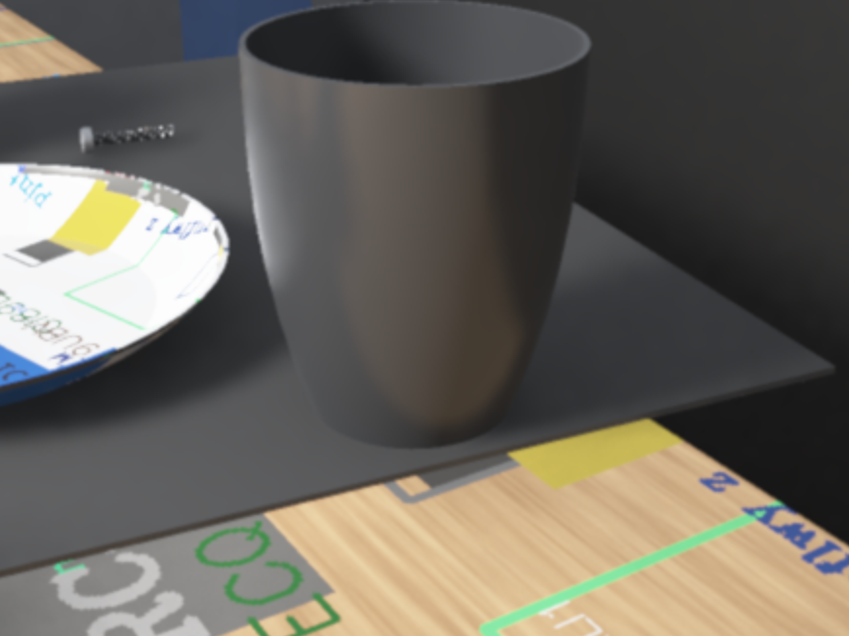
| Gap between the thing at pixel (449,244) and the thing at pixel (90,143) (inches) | 9 |
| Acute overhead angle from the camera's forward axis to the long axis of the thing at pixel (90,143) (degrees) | 68 |
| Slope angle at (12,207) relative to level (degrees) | 35 |
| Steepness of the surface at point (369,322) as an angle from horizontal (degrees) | 80 |
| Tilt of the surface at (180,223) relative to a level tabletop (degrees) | 42 |
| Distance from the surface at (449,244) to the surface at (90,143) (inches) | 12 |
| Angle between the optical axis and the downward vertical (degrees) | 64 |
